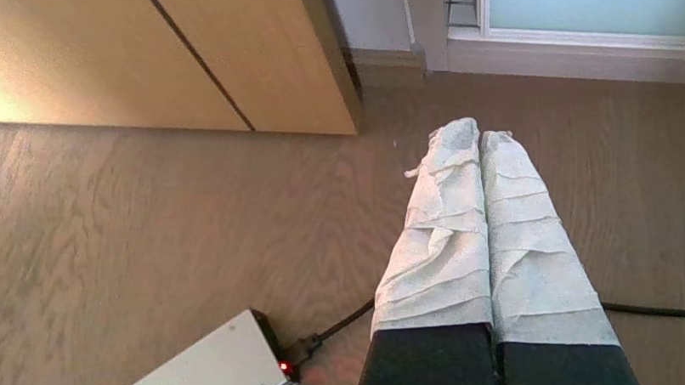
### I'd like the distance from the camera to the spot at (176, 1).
From the lens, the spot at (176, 1) is about 0.570 metres away.

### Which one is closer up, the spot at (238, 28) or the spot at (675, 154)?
Checking the spot at (238, 28) against the spot at (675, 154), the one with less depth is the spot at (238, 28).

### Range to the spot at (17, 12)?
The camera is separated from the spot at (17, 12) by 0.633 metres.

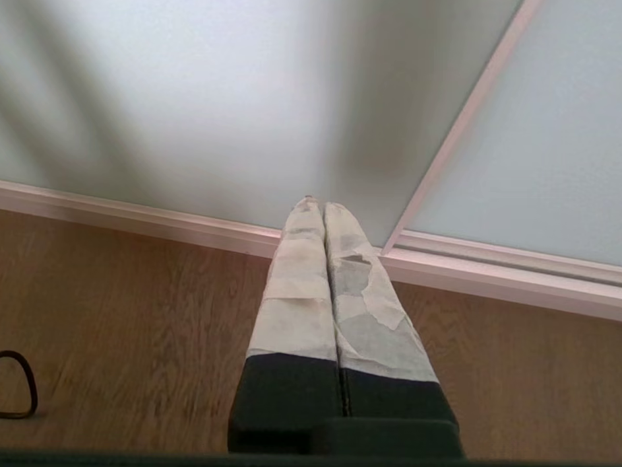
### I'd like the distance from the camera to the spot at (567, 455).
From the lens, the spot at (567, 455) is about 0.672 metres away.

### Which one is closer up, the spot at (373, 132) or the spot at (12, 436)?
Checking the spot at (373, 132) against the spot at (12, 436), the one with less depth is the spot at (373, 132).

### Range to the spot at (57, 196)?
The camera is separated from the spot at (57, 196) by 0.696 metres.

